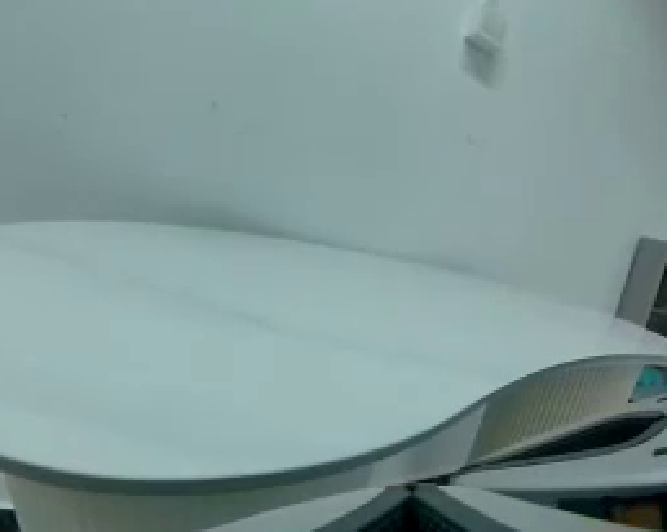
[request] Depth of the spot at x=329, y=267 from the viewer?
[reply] About 58.7 centimetres
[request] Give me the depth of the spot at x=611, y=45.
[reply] About 97.2 centimetres
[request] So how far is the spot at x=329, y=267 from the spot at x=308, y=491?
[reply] About 44.4 centimetres
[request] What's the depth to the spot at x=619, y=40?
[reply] About 97.8 centimetres
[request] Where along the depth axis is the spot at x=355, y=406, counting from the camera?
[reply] About 19.8 centimetres
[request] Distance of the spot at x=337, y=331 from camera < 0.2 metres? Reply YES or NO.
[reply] NO
